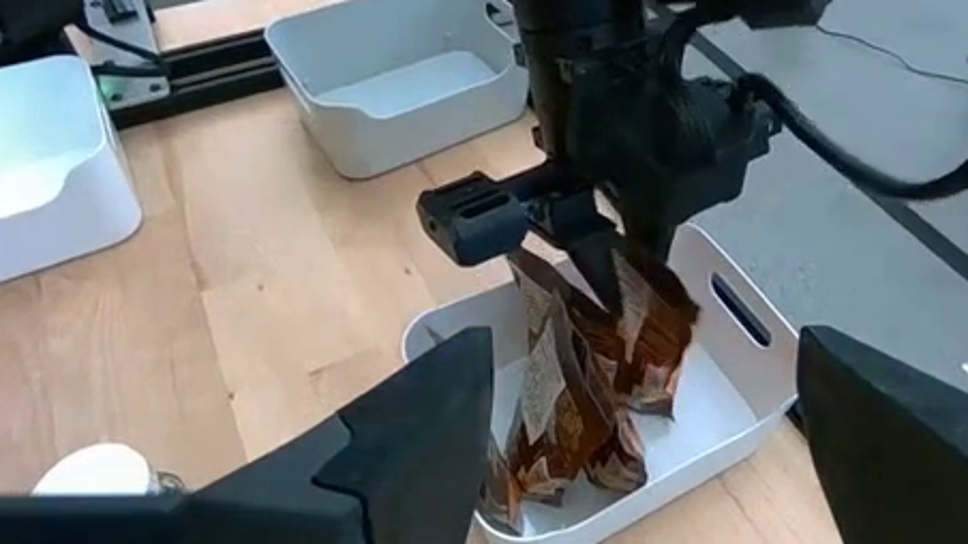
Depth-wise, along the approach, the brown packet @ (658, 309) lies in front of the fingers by 21.7 cm.
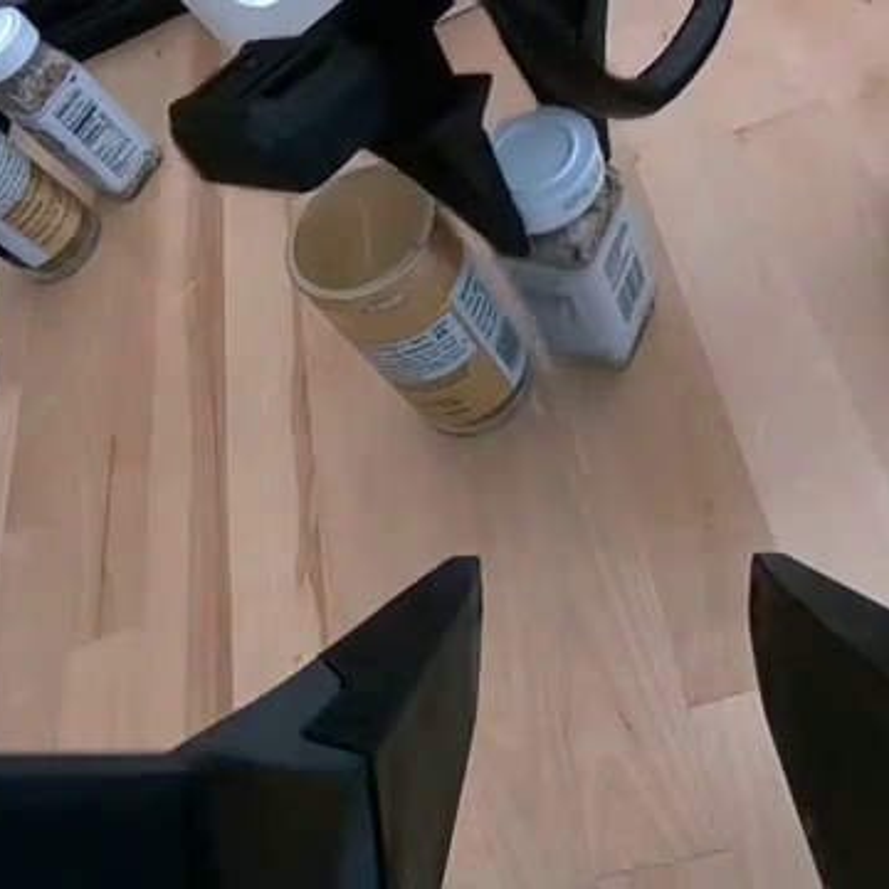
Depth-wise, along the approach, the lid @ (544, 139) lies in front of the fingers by 19.1 cm.
